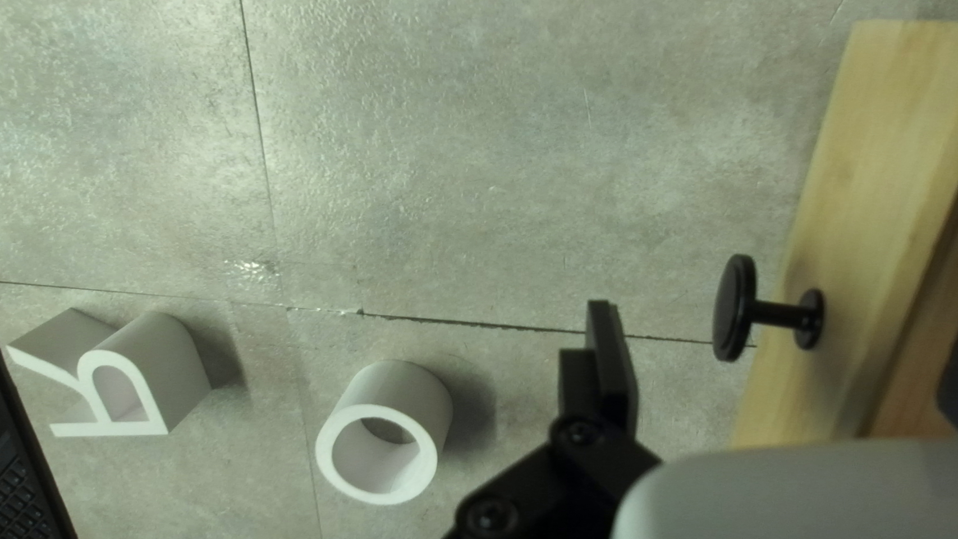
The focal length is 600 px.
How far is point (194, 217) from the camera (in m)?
0.29
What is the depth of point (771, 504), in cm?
7.3
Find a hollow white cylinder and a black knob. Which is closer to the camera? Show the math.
Hollow white cylinder: at (379, 470), depth ≈ 32.9 cm
Black knob: at (738, 310), depth ≈ 15.7 cm
Compare the depths: 15.7 < 32.9
Closer: black knob
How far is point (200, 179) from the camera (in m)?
0.29
